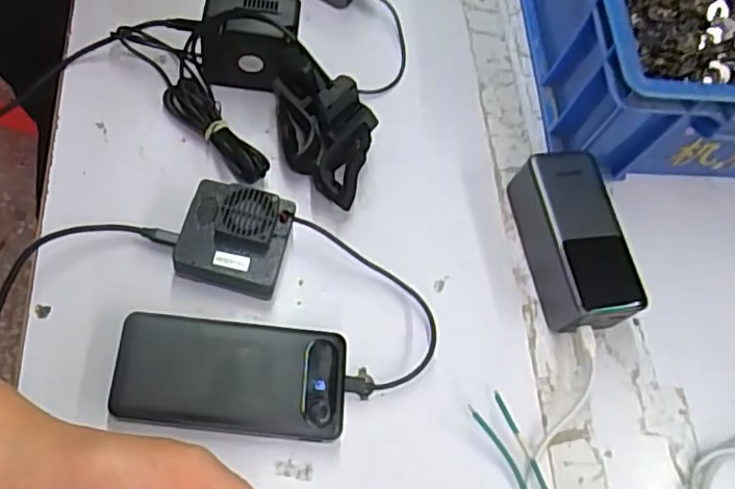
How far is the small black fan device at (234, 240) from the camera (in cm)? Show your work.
Endpoints: (183, 221), (286, 252)
Real size ≈ 8.1 cm
Size in the image = √((286 − 183)² + (252 − 221)²) = 108 px
Focal length ≈ 650 px
Depth = focal length × real size / size in the image = 650 × 8.1 / 108 = 48.8 cm
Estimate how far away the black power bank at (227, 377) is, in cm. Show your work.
Endpoints: (114, 366), (344, 391)
Real size ≈ 16.2 cm
Size in the image = √((344 − 114)² + (391 − 366)²) = 231 px
Depth = focal length × real size / size in the image = 650 × 16.2 / 231 = 45.6 cm
